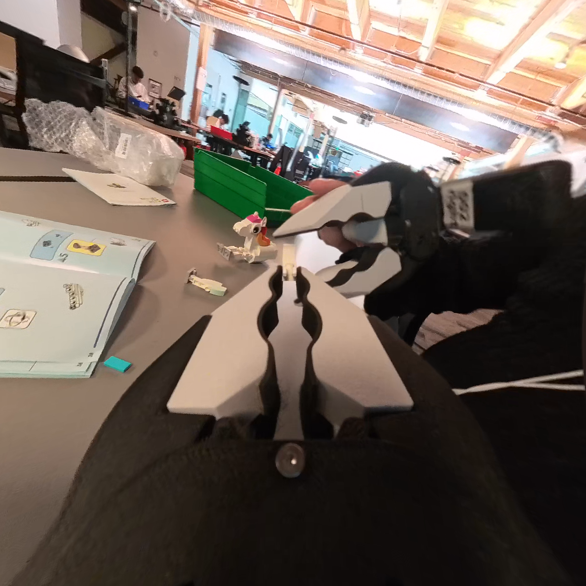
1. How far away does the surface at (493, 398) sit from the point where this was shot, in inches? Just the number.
6.7
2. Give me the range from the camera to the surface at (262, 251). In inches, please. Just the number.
16.0
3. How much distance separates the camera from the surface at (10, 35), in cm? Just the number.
159.1
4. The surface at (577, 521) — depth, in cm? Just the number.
11.5
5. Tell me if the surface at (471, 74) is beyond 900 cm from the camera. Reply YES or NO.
NO.
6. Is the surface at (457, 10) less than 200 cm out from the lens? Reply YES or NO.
NO.
